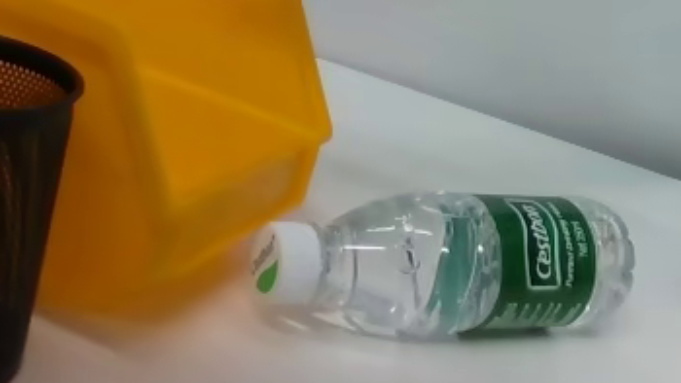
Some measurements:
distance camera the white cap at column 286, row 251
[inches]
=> 18.5
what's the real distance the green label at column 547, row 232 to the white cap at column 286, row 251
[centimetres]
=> 12.2
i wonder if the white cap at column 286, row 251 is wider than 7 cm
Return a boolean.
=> false
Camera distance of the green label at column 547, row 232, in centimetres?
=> 52.9
